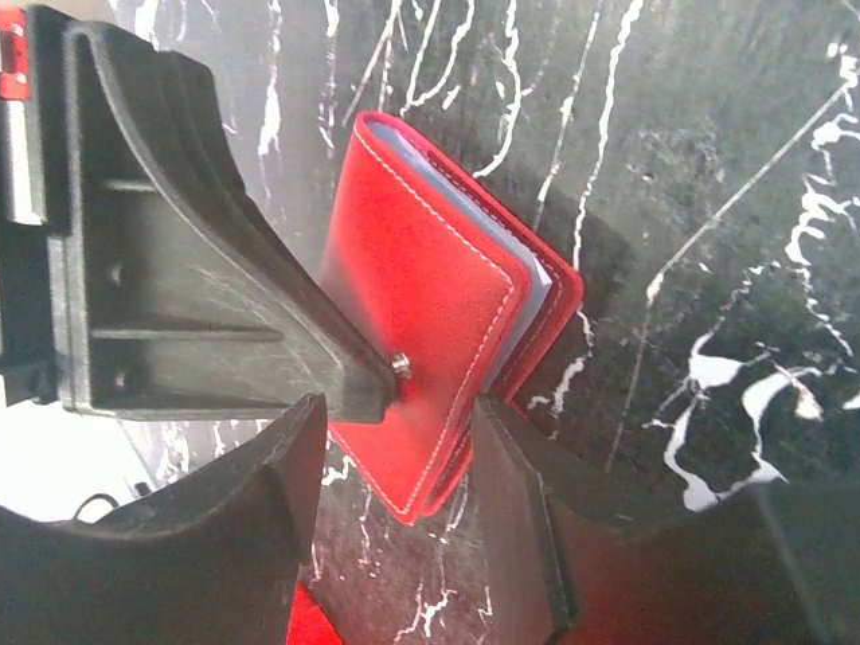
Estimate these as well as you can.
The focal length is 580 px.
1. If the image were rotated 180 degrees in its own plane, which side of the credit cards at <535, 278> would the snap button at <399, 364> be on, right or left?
right
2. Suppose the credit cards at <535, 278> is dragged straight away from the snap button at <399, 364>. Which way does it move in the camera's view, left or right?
right
